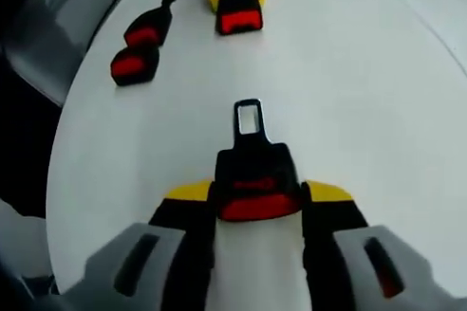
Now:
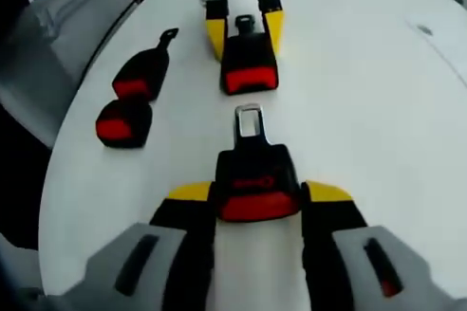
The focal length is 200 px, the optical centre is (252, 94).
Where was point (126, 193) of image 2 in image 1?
[136, 119]
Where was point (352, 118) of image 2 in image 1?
[325, 50]
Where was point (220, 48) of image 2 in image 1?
[216, 2]
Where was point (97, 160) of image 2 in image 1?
[109, 100]
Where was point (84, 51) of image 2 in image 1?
[89, 22]
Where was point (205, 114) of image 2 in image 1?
[204, 51]
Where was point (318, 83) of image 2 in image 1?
[297, 26]
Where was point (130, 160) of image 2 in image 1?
[140, 93]
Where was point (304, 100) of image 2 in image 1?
[285, 38]
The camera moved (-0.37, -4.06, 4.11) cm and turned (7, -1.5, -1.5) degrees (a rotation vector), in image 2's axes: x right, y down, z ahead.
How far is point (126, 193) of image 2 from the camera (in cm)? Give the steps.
Same point in image 1: (136, 119)
Lens distortion: too large to triangulate
Depth by eye ≈ 12.5 cm
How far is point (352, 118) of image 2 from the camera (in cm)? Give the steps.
Same point in image 1: (325, 50)
Lens distortion: too large to triangulate
Depth by eye ≈ 15.7 cm
